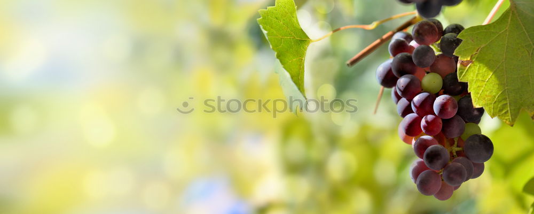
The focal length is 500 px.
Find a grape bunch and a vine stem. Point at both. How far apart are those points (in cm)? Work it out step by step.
Grape bunch: pixel (435, 108), depth ≈ 35.5 cm
Vine stem: pixel (366, 26), depth ≈ 44.8 cm
Gap in the image plane ≈ 7.9 cm
Depth gap = 44.8 − 35.5 = 9.3 cm
Total distance = √(gap in the image plane² + depth gap²) = √(7.9² + 9.3²) = 12.2 cm
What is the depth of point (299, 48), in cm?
37.8
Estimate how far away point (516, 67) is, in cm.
34.3
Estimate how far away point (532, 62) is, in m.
0.340
